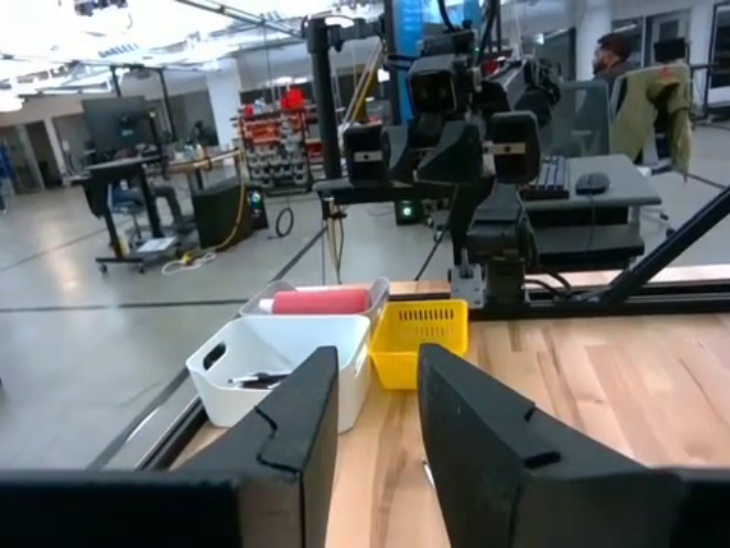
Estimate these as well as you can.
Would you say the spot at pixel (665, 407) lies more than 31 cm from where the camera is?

Yes.

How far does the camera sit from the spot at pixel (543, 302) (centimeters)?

74.9 cm.

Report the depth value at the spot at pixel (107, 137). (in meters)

4.324 m.

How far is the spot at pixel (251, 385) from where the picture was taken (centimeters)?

60.1 cm.

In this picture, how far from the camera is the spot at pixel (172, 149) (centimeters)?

500.1 cm.

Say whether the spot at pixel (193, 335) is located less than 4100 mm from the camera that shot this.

Yes.

